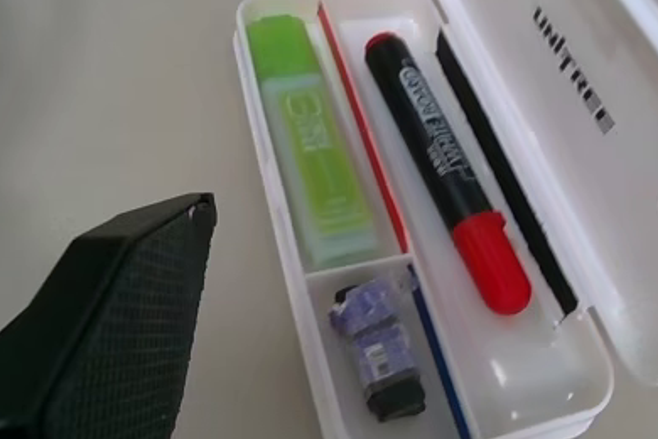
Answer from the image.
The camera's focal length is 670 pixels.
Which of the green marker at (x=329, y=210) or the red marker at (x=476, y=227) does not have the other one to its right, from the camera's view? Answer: the red marker
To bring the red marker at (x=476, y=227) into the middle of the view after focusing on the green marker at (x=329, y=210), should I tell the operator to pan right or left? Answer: right
